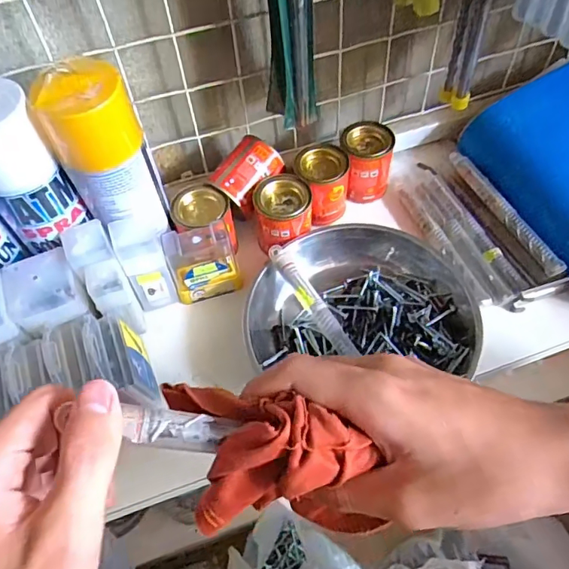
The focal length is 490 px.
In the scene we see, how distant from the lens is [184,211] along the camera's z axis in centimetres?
46.5

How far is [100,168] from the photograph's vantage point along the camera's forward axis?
1.232 ft

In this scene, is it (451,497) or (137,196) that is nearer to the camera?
(451,497)

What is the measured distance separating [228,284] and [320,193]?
0.129 metres

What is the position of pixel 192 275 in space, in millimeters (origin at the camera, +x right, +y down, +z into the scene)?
(-85, -8, 449)

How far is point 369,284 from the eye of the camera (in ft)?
1.548

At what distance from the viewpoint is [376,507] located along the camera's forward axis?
0.739ft

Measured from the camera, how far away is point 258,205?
0.463 metres

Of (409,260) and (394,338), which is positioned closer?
(394,338)

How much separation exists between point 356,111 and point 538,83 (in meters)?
0.192

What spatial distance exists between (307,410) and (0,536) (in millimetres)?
128

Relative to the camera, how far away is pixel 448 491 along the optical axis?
209 millimetres

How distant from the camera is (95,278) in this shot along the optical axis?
39.8cm

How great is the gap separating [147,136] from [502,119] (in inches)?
14.74

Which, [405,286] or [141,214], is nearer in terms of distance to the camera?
[141,214]

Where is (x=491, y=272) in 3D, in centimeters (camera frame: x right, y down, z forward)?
(19.9, -1.1, 47.0)

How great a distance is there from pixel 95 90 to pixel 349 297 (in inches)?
10.72

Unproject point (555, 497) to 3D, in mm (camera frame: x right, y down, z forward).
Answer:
(112, 88, 202)

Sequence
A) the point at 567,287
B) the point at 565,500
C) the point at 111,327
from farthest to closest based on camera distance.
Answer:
the point at 567,287, the point at 111,327, the point at 565,500

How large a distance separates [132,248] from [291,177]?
168 mm

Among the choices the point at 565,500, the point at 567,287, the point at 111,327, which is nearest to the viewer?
the point at 565,500

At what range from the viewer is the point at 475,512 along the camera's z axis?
207 millimetres

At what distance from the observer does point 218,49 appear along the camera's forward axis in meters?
0.466
